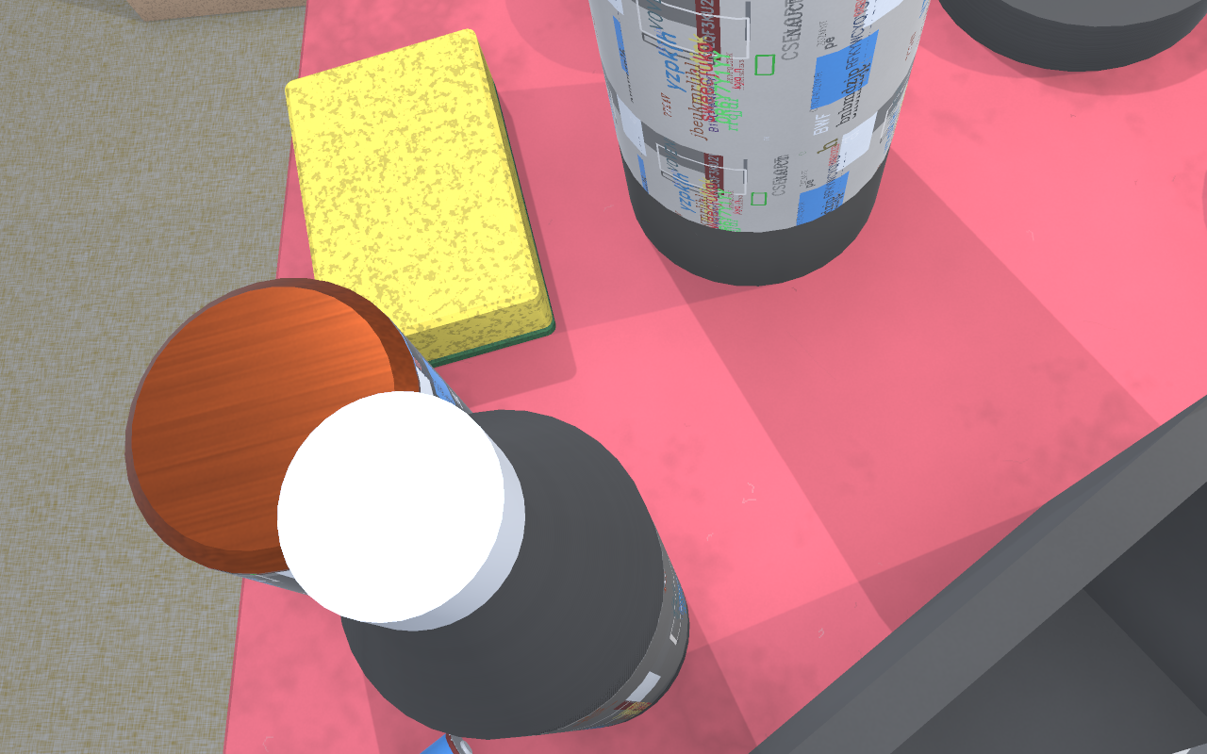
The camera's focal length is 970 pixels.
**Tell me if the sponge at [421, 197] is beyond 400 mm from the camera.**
No

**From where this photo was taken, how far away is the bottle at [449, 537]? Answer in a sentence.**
The bottle at [449, 537] is at a depth of 122 mm.

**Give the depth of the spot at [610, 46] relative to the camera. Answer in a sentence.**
The spot at [610, 46] has a depth from the camera of 244 mm.

